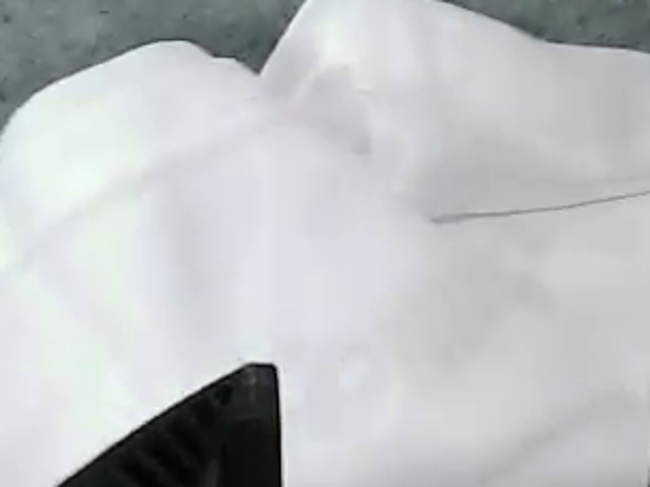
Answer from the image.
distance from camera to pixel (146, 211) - 20.4 cm
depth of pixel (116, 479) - 10.4 cm
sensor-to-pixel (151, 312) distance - 20.5 cm
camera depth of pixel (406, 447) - 20.0 cm
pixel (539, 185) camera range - 22.2 cm
